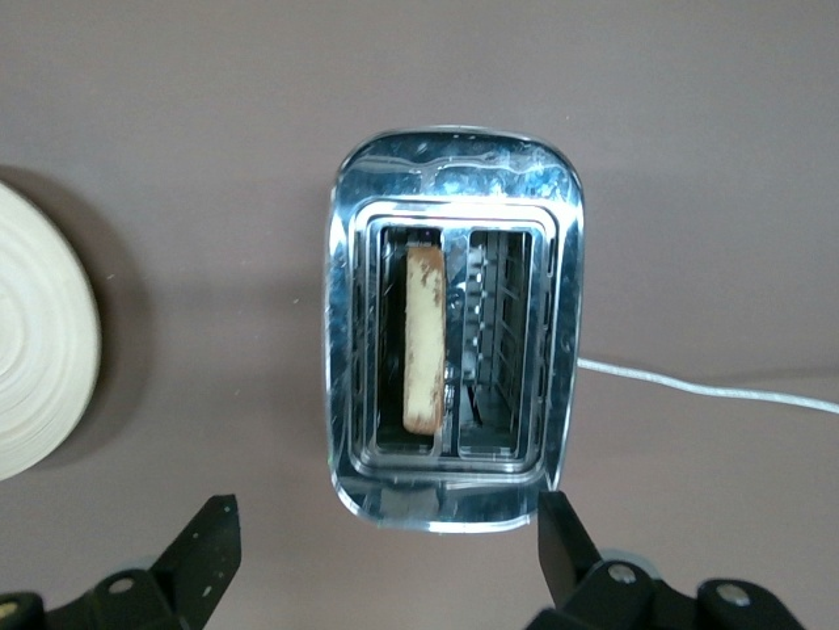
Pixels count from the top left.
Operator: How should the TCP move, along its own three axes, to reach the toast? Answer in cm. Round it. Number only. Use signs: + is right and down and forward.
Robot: (+1, -3, +11)
